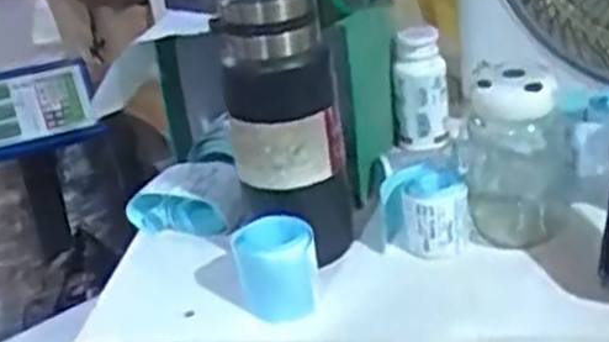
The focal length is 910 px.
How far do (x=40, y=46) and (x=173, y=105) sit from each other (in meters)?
1.14

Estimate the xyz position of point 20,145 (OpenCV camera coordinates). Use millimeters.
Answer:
(-445, -41, 1451)

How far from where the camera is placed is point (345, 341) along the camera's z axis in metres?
0.61

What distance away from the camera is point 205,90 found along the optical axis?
0.76 metres

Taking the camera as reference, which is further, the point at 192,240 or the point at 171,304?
the point at 192,240

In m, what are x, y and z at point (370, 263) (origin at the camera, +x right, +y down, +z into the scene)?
(0.049, 0.069, 0.675)

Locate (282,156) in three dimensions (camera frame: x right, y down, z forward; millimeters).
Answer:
(-15, -10, 642)

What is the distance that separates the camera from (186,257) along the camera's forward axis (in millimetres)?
724

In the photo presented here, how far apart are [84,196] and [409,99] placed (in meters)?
1.20

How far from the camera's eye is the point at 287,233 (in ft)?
2.09

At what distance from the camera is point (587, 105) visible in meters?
0.77

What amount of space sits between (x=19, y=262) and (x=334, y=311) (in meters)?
1.25

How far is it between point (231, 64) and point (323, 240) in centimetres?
15.6

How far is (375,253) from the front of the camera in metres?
0.69

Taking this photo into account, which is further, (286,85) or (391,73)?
(391,73)

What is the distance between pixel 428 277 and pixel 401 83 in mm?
213

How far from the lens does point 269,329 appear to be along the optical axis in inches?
24.95

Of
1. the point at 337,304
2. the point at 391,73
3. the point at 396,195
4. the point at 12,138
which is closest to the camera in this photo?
the point at 337,304

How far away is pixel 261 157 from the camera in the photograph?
64.5cm

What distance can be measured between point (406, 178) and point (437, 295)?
4.08 inches

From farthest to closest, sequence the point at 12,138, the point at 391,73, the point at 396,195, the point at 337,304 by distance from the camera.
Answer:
the point at 12,138 > the point at 391,73 > the point at 396,195 > the point at 337,304

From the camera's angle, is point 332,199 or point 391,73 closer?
point 332,199

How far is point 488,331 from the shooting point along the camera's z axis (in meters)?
0.61
